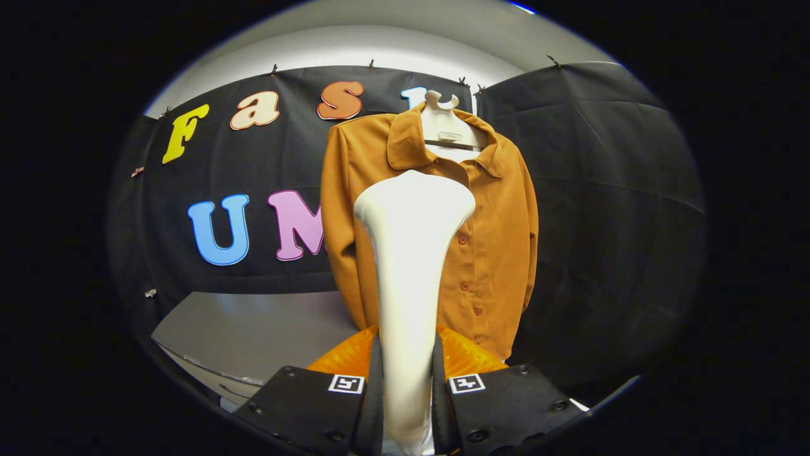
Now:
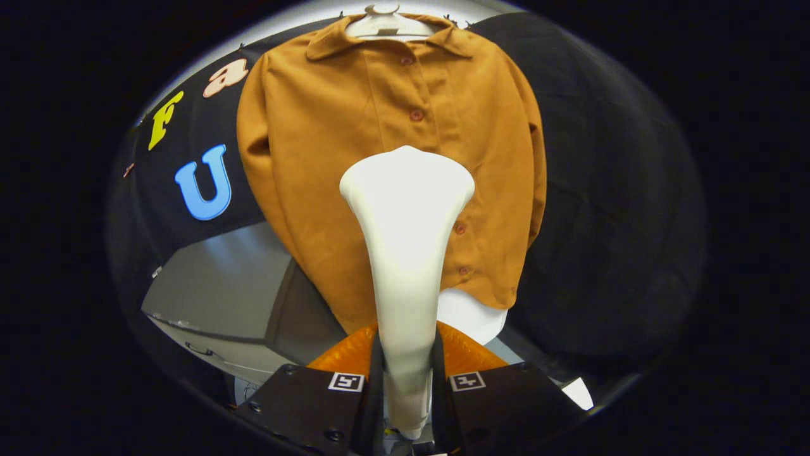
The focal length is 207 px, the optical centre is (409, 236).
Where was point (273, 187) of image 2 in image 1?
[356, 281]
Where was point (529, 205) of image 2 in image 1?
[523, 290]
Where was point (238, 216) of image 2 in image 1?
[254, 272]
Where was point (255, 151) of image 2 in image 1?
[344, 253]
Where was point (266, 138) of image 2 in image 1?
[353, 242]
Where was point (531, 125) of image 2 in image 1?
[531, 234]
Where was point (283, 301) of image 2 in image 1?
hidden
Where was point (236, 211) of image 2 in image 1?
[253, 269]
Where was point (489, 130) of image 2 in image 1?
[504, 244]
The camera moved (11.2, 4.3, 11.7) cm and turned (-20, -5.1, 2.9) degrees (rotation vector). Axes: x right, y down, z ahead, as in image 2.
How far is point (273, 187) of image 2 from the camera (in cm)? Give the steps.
Match in image 1: (356, 281)
Lens distortion: too large to triangulate
Estimated depth ~ 20.7 cm
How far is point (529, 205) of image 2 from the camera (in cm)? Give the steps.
Match in image 1: (523, 290)
Lens distortion: too large to triangulate
Estimated depth ~ 30.1 cm
